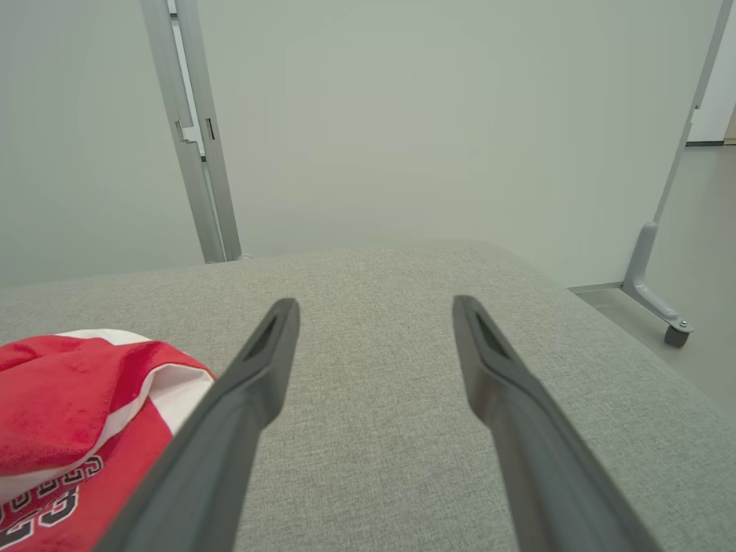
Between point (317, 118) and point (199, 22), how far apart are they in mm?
233

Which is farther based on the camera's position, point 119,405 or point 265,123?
point 265,123

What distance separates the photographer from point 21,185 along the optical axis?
0.644 meters

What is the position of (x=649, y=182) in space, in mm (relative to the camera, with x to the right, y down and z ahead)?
(643, -213, 887)

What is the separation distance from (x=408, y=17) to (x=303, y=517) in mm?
730

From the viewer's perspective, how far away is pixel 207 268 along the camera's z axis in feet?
1.545

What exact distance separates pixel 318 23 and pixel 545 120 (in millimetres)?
472

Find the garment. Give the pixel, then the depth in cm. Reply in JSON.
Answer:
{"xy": [16, 420], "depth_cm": 20.0}

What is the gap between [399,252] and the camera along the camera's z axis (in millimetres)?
504

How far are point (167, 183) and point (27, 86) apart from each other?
24.6 cm

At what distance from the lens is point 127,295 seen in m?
0.404

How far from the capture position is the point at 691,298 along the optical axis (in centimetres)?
108.2

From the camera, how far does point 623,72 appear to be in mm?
758

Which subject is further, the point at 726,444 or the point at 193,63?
the point at 193,63

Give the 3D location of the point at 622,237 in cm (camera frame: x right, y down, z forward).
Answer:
(62.0, -9.5, 95.0)

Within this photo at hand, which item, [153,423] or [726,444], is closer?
[153,423]

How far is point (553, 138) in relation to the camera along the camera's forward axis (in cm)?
80.0

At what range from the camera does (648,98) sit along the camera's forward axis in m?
0.791
